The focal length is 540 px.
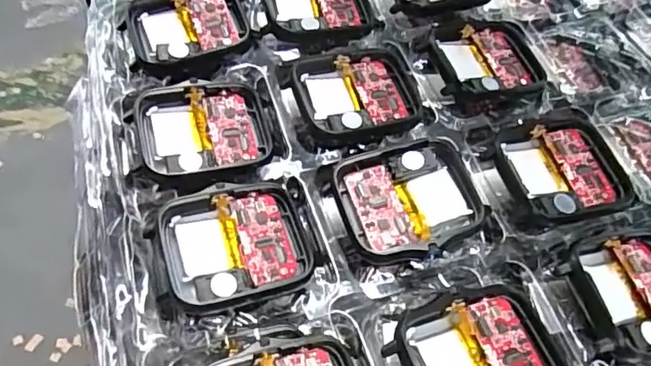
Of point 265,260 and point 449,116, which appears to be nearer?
point 265,260

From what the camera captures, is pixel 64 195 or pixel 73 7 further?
pixel 73 7

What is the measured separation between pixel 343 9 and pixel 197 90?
0.241 feet

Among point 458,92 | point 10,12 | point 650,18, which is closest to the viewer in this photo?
point 458,92

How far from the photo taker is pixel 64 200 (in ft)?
3.672

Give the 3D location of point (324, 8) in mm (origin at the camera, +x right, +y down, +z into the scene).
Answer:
(0, -72, 222)

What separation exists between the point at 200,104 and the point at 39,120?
112.4 cm

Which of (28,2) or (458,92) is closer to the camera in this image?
(458,92)

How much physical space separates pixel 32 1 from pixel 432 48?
56.39 inches

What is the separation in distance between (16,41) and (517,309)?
1.477 m

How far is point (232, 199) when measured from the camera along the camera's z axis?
0.174 meters

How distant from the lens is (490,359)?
0.149 metres

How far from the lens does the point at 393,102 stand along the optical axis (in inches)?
7.86

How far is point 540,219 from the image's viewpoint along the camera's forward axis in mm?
175

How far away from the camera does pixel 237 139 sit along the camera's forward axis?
18.8 cm

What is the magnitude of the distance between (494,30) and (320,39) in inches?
2.93

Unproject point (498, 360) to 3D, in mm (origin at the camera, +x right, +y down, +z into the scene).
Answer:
(48, 49, 149)

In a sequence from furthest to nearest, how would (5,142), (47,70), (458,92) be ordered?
1. (47,70)
2. (5,142)
3. (458,92)

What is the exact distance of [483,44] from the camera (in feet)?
0.721

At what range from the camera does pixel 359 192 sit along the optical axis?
0.177m

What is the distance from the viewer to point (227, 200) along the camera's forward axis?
6.82 inches

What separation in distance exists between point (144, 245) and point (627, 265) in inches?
5.93

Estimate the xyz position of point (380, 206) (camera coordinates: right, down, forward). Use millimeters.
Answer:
(18, 7, 174)
